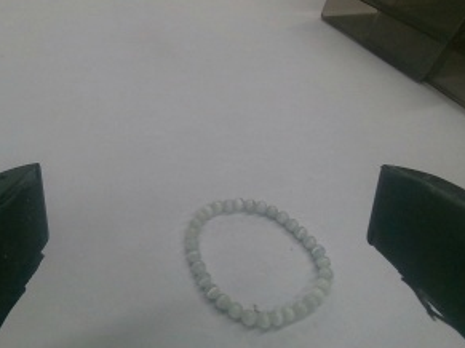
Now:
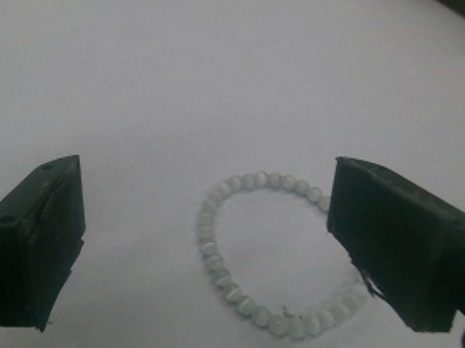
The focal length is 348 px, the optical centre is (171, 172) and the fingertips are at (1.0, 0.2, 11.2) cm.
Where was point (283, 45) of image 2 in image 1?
[262, 95]
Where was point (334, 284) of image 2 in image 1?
[297, 289]
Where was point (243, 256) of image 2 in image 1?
[222, 264]
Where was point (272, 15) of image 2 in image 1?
[253, 70]
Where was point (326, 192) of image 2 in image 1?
[292, 216]
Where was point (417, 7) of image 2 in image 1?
[375, 69]
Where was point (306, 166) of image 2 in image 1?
[276, 195]
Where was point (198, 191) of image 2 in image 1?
[186, 212]
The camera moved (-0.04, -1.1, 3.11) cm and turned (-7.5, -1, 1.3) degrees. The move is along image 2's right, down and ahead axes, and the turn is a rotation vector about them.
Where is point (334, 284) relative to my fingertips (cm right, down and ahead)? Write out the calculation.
In image 1: (297, 289)
Lens distortion: small
With the camera's turn undone = (297, 289) rotated by (7.5, 1, -1.3) degrees = (302, 238)
Shift in y = 238 - 284 = -46 px
Pixels from centre = 238 - 172 = 66 px
Depth = (focal length * move down - pixels from centre * move ahead) / shift = (348 * (-1.1) - 66 * 3.11) / (-46) = (-382.8 - 205.26) / (-46) = -588.06 / (-46) = 12.8 cm
Right of the camera = (x - centre x) * depth / focal length = (334 - 171) * 12.8 / 348 = 6.0 cm
Down from the camera = (y - centre y) * depth / focal length = (284 - 172) * 12.8 / 348 = 4.1 cm
From the fingertips = (right, down, depth) - fingertips = (6.0, 4.1, 12.8) - (1.0, 0.2, 11.2) = (5.0, 3.9, 1.6) cm
Between the fingers? no
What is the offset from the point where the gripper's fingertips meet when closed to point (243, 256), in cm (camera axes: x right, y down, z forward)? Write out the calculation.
In image 1: (222, 264)
Lens distortion: small
With the camera's turn undone = (222, 264) rotated by (7.5, 1, -1.3) degrees = (228, 216)
Shift in y = 216 - 256 = -40 px
Pixels from centre = 216 - 172 = 44 px
Depth = (focal length * move down - pixels from centre * move ahead) / shift = (348 * (-1.1) - 44 * 3.11) / (-40) = (-382.8 - 136.84) / (-40) = -519.64 / (-40) = 13.0 cm
Right of the camera = (x - centre x) * depth / focal length = (243 - 171) * 13.0 / 348 = 2.7 cm
Down from the camera = (y - centre y) * depth / focal length = (256 - 172) * 13.0 / 348 = 3.1 cm
From the fingertips = (right, down, depth) - fingertips = (2.7, 3.1, 13.0) - (1.0, 0.2, 11.2) = (1.7, 2.9, 1.8) cm
Between the fingers? no
